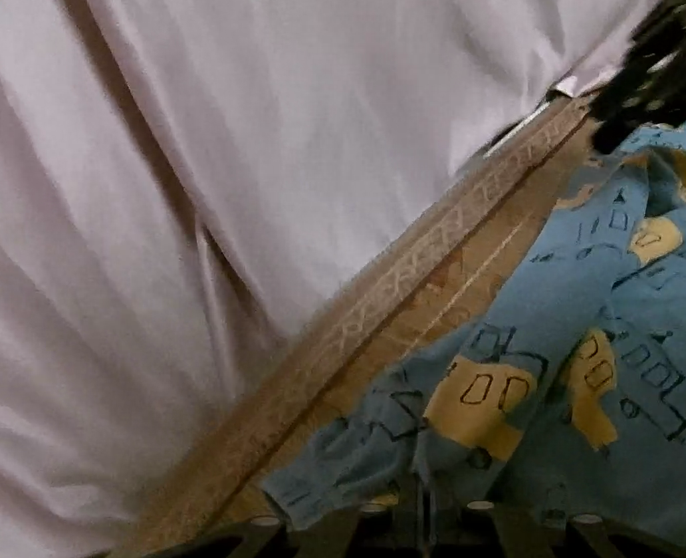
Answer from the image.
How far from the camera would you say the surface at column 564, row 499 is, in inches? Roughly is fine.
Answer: 7 inches
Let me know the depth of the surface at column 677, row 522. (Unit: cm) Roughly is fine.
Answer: 14 centimeters
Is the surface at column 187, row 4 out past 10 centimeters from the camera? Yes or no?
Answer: yes
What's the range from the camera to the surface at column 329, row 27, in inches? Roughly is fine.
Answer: 12 inches
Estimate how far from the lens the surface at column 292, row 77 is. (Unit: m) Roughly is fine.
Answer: 0.31 meters
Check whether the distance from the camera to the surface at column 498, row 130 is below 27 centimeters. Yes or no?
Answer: no
